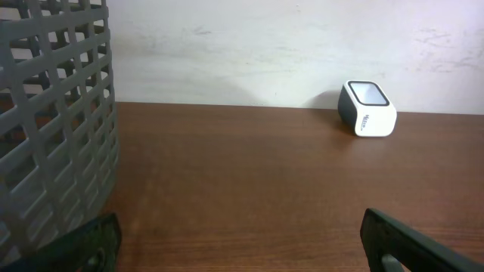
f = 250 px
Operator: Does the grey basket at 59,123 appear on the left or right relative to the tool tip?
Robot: left
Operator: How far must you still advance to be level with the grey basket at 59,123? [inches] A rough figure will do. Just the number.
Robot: 4
